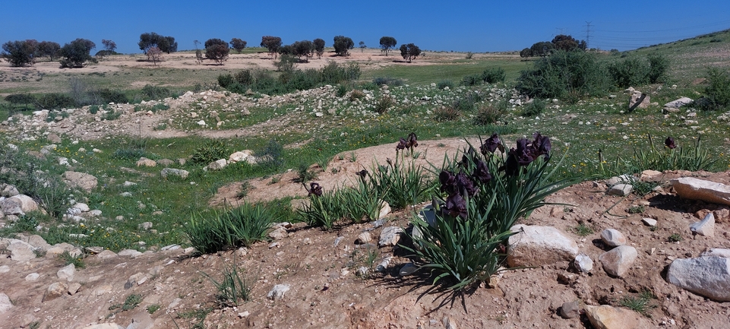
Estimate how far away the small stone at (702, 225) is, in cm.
307.0
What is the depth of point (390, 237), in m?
3.768
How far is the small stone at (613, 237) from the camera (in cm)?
304.7
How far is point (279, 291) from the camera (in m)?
3.432
